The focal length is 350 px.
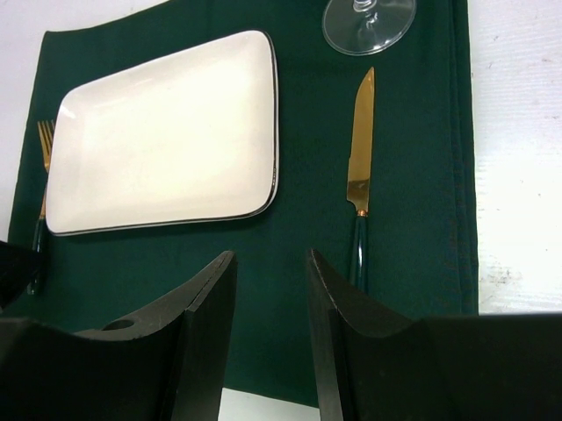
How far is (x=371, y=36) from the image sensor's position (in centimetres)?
26.7

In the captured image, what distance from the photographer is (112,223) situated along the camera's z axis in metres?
0.306

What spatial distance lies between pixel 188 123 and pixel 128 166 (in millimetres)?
75

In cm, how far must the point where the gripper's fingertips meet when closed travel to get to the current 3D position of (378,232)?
11.4

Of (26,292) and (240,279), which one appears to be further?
(26,292)

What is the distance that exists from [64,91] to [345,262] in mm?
378

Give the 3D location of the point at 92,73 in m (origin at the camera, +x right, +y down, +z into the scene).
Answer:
(-0.215, -0.159, 0.389)

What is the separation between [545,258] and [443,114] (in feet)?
0.361

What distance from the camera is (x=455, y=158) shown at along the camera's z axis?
228 mm

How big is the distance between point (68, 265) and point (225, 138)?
216mm

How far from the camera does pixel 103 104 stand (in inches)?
13.74

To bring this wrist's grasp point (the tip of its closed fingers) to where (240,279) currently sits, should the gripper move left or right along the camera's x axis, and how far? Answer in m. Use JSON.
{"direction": "left", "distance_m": 0.028}

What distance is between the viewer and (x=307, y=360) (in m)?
0.240

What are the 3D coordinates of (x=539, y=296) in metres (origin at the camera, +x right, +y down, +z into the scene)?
(0.151, 0.049, 0.202)

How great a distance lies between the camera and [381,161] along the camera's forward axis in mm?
247

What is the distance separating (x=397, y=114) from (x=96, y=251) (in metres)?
0.302

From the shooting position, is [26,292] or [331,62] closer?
[331,62]

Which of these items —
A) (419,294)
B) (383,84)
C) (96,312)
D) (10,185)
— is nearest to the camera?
(419,294)

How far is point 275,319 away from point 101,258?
7.54 inches

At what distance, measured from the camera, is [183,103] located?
1.040 ft

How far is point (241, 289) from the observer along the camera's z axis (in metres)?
0.270

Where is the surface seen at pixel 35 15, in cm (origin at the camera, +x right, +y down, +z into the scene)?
(-34.1, -27.3, 47.4)

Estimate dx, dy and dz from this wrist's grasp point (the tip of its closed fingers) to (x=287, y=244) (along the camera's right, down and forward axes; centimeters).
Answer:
(0.9, 0.4, 11.3)

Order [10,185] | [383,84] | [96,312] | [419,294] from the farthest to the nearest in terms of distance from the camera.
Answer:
[10,185]
[96,312]
[383,84]
[419,294]

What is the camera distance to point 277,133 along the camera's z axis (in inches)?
10.11

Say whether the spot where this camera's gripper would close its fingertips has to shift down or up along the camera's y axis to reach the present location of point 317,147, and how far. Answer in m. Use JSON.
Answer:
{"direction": "up", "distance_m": 0.069}
